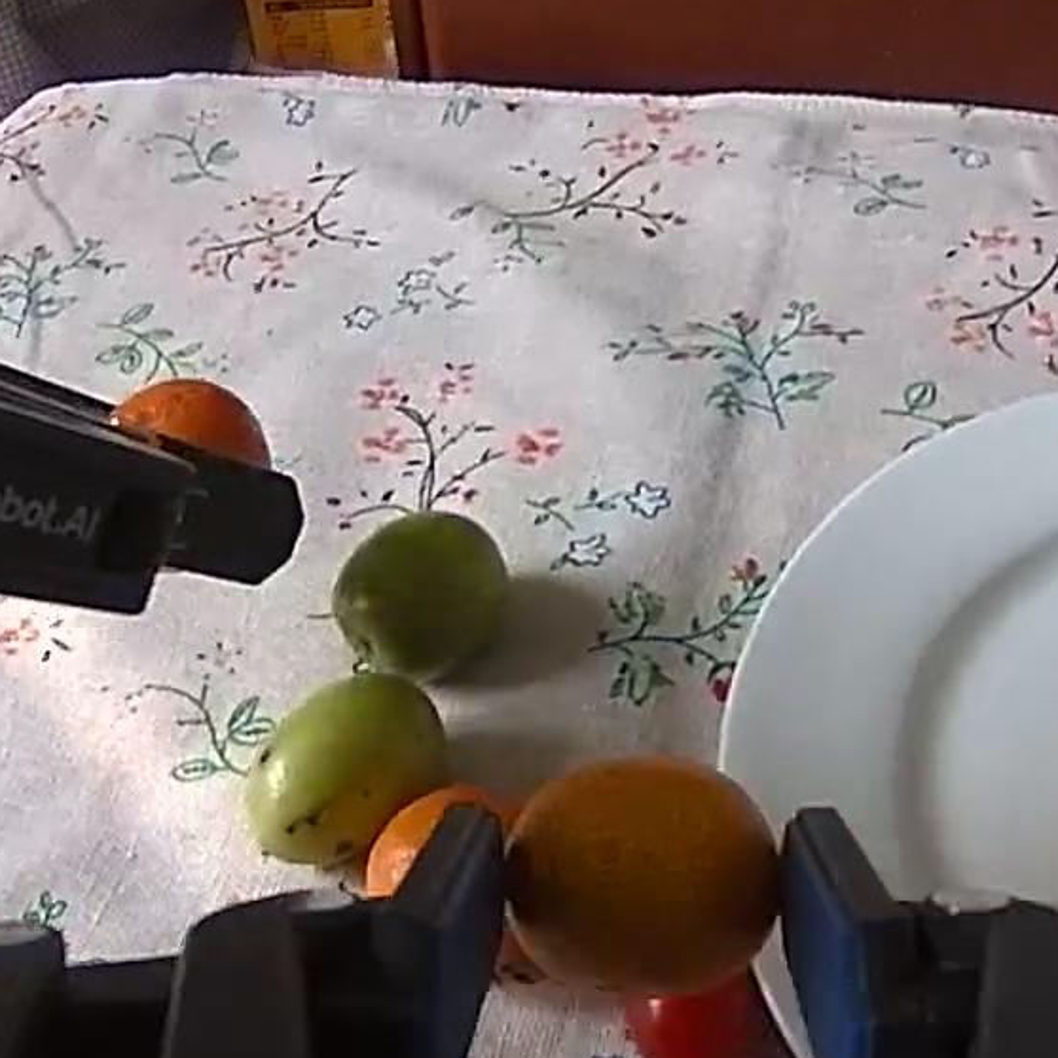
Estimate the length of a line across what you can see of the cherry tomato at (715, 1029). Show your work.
Real size: about 1.9 cm
Edges: (638, 1049), (761, 1018)
Size in the image = sqrt((761 - 638)^2 + (1049 - 1018)^2) = 127 px
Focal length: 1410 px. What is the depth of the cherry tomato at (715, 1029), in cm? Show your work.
Depth = focal length * real size / size in the image = 1410 * 1.9 / 127 = 21.1 cm
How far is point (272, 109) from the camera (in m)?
0.417
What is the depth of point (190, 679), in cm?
26.6
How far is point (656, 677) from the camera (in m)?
0.261
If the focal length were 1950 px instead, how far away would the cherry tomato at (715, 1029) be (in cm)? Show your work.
Depth = focal length * real size / size in the image = 1950 * 1.9 / 127 = 29.2 cm
